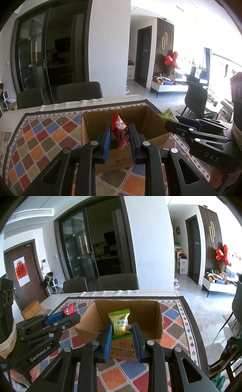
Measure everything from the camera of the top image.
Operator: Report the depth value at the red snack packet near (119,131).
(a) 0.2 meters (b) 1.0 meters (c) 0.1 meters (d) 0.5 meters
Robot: c
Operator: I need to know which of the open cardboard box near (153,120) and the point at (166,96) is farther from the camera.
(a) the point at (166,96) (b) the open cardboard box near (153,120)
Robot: a
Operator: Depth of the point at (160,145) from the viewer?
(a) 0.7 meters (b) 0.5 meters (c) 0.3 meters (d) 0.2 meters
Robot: d
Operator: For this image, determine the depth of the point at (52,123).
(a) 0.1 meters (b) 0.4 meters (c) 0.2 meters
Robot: b
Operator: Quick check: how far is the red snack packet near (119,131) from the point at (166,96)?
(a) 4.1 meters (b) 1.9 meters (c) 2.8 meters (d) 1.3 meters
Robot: c
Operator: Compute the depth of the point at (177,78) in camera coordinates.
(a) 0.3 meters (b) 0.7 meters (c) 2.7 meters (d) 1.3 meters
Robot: c
